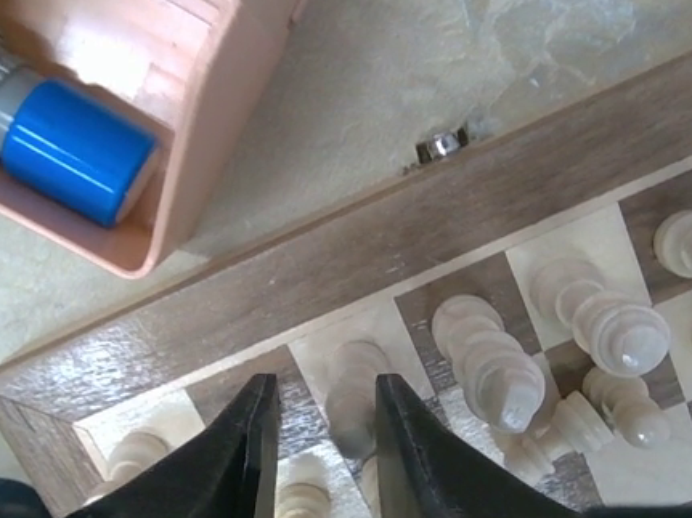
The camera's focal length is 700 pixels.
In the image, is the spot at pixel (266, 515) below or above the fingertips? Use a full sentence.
In the image, the spot at pixel (266, 515) is below the fingertips.
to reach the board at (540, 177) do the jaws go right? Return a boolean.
True
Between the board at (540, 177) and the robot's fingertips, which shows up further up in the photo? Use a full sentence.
The board at (540, 177) is further up in the photo.
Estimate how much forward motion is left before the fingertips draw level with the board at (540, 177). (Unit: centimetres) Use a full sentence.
Counting only the direction the gripper points, the board at (540, 177) is ahead of the jaw tips by 5 centimetres.
